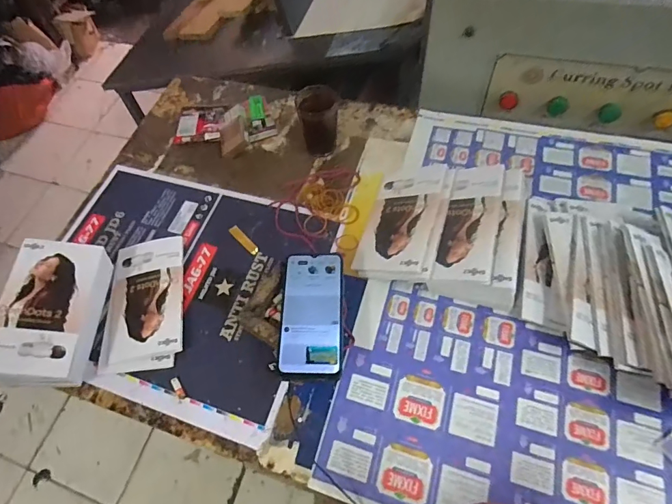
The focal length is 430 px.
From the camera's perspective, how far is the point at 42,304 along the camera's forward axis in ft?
1.665

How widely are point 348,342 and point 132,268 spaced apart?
1.076ft

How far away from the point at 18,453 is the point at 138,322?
3.362 ft

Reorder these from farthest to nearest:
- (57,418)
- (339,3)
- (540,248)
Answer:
(57,418), (339,3), (540,248)

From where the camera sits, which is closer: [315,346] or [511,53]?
[315,346]

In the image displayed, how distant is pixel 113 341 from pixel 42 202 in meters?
1.437

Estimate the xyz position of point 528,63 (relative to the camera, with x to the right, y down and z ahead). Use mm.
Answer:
(298, -294, 688)

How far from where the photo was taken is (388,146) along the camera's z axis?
713mm

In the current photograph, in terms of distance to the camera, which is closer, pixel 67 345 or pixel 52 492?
pixel 67 345

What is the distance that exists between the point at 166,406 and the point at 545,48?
29.31 inches

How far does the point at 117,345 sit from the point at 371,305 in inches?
13.37

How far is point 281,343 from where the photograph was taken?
490 millimetres

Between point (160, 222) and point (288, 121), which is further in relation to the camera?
point (288, 121)

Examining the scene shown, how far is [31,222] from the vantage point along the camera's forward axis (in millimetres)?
1585

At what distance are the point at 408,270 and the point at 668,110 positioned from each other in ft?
1.663

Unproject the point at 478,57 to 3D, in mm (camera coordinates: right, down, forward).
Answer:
(229, -316, 711)

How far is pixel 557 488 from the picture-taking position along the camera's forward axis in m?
0.458

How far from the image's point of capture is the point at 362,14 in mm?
968

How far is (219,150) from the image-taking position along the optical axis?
71.9cm

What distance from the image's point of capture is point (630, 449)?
0.476 m

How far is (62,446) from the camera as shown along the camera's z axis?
46.03 inches

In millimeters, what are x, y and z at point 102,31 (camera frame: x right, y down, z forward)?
(-1261, -1188, 2211)

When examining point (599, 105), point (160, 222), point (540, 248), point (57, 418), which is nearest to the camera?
point (540, 248)
